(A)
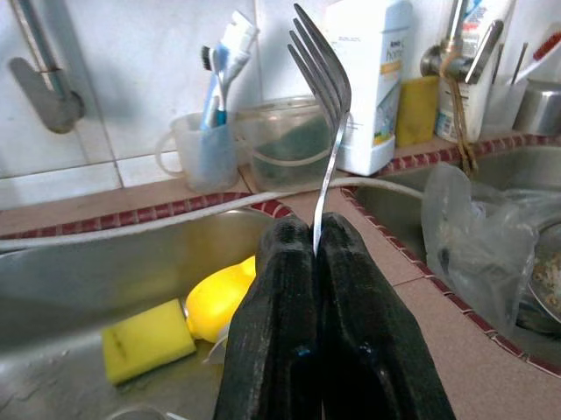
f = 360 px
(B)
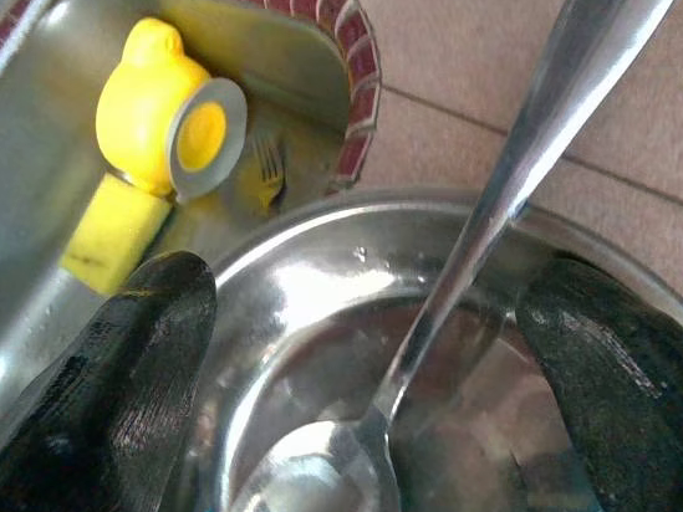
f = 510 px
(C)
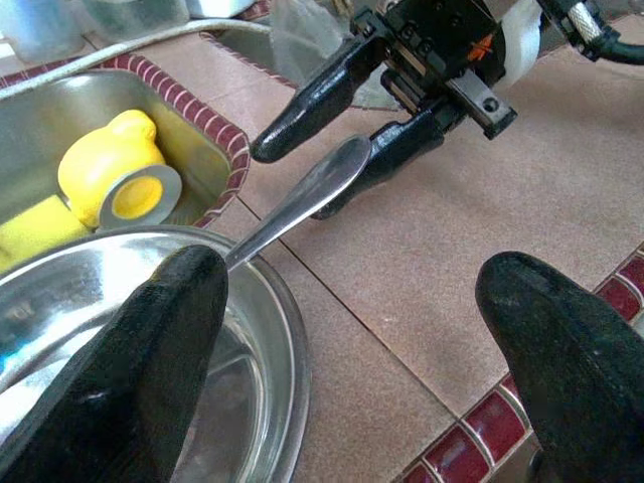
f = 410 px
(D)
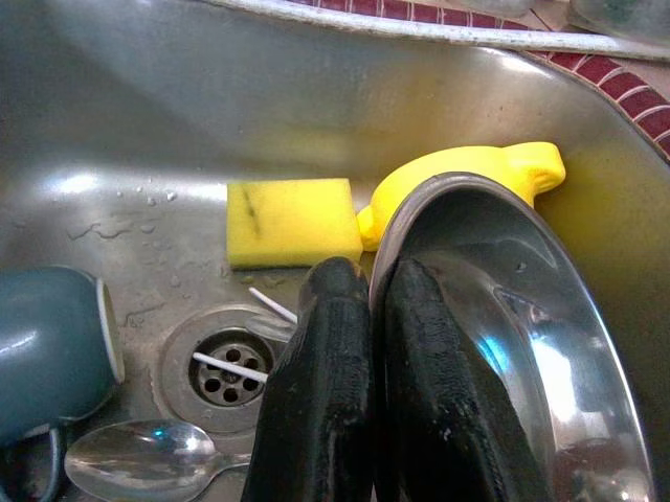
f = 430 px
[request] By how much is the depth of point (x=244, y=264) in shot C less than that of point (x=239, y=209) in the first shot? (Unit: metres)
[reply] 0.227
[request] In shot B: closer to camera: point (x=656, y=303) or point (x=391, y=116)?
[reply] point (x=656, y=303)
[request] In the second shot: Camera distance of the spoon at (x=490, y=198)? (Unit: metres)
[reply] 0.108
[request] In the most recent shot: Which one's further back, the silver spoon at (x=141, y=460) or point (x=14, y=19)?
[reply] point (x=14, y=19)
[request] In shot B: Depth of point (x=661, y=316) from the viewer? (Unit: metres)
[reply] 0.076
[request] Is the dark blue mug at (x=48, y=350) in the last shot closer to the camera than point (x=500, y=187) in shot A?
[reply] yes
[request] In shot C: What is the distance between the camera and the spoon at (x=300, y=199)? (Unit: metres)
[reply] 0.161
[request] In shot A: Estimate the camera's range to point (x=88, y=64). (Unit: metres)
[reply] 0.363
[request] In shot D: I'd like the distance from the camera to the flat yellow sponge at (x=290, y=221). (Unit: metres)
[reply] 0.283
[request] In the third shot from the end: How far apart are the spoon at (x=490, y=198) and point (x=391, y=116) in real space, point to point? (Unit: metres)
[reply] 0.071
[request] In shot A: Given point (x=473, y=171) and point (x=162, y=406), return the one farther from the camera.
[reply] point (x=473, y=171)
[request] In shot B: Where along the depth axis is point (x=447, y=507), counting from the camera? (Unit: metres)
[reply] 0.121
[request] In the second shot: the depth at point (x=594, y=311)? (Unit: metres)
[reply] 0.080
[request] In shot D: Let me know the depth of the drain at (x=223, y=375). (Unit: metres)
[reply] 0.241
